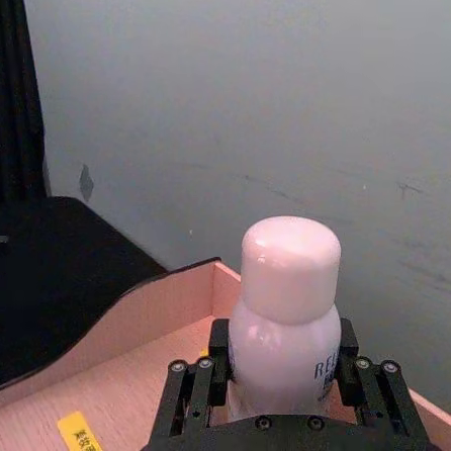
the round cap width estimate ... 3.1 cm
